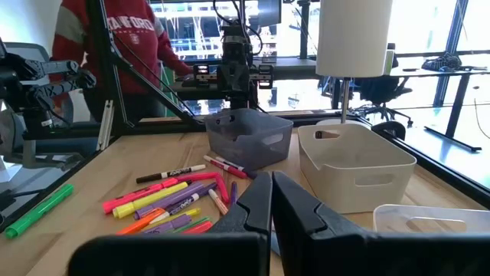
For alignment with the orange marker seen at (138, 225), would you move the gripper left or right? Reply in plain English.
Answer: In the photo, the orange marker seen at (138, 225) is found to the left of the gripper.
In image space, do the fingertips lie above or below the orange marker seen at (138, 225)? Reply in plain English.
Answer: The fingertips appear above the orange marker seen at (138, 225) in the image.
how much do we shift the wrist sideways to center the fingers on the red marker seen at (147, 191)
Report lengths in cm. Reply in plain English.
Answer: Relative to the jaws, the side-to-side position of the red marker seen at (147, 191) is 18.5cm to the left.
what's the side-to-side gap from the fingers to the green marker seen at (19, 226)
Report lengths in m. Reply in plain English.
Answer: The TCP must translate sideways to align with the green marker seen at (19, 226), by 0.335m to the left.
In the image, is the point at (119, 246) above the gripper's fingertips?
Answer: No.
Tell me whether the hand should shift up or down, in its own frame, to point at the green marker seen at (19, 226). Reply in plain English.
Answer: To aim directly at the green marker seen at (19, 226), the end effector must shift, in its own frame, down.
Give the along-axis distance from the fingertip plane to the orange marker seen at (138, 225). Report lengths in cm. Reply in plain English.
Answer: Along where the gripper points, the separation between its tips and the orange marker seen at (138, 225) is 18.6cm.
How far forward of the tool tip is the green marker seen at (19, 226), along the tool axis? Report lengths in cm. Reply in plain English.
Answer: Along the tool axis, the green marker seen at (19, 226) sits beyond the tool tip by 18.5cm.
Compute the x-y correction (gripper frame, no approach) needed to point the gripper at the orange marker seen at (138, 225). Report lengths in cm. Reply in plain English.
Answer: Aligning the claw with the orange marker seen at (138, 225) in the gripper's frame takes 16.7cm to the left and 18.2cm down.
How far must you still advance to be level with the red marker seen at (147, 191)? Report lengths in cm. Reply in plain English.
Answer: Along where the gripper points, the separation between its tips and the red marker seen at (147, 191) is 26.7cm.
